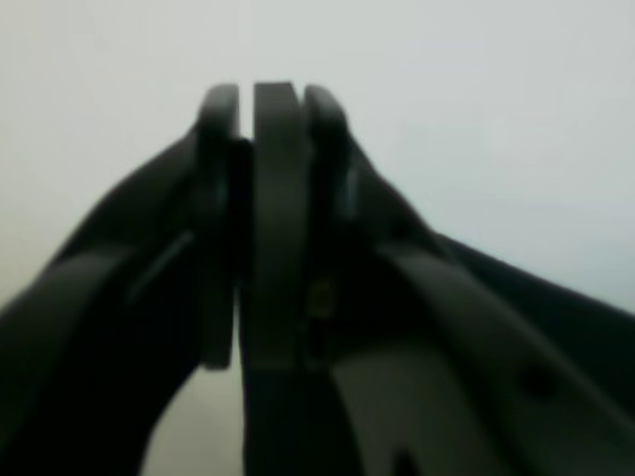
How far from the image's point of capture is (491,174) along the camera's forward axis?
0.527 meters

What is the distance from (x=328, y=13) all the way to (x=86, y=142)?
215 millimetres

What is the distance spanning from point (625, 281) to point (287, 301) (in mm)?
528

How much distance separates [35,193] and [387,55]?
30.4 centimetres

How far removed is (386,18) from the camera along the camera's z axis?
0.479 metres

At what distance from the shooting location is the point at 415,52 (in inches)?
19.26

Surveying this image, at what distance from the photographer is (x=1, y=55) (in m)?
0.479

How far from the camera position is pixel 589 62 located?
497 mm

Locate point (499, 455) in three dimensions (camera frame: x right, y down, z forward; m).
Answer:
(0.015, 0.019, 0.061)

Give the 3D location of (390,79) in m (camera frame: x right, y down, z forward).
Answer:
(0.054, -0.121, 0.495)

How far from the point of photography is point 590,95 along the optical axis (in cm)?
50.6

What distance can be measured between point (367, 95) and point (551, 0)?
149 millimetres

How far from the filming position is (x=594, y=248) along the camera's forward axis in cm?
55.2

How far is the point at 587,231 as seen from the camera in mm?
547

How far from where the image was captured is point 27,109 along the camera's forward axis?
49.7 cm

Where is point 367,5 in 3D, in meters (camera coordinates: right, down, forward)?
(0.036, -0.171, 0.475)

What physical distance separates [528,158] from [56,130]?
0.371 meters

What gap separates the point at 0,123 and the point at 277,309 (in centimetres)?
48.0
